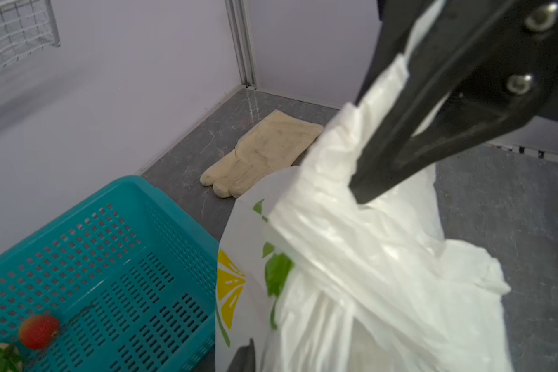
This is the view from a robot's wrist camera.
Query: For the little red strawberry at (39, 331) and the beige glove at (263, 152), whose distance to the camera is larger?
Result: the beige glove
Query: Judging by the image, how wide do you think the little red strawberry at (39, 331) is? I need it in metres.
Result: 0.039 metres
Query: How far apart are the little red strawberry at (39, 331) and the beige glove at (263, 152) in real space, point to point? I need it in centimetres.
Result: 41.6 centimetres
